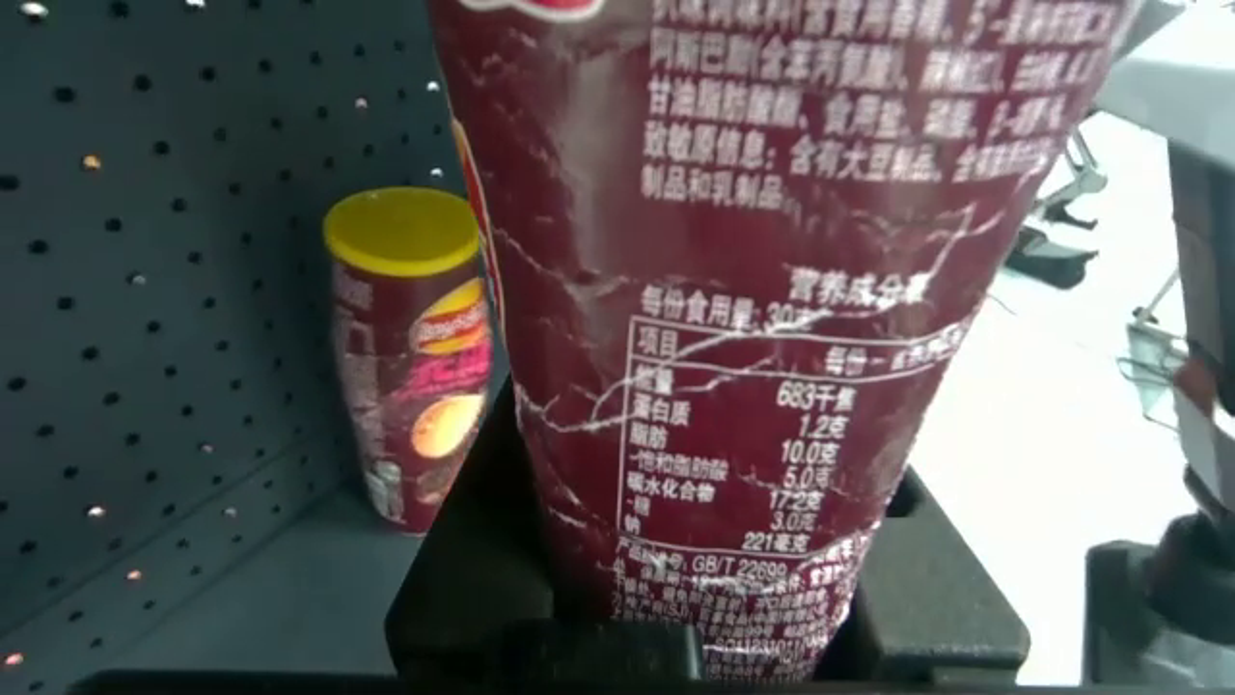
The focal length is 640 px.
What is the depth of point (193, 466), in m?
0.33
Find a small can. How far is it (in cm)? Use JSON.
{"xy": [415, 358], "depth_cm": 32.3}
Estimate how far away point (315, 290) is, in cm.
34.8
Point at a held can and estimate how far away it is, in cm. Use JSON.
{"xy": [772, 290], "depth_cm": 4.9}
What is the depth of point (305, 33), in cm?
29.8
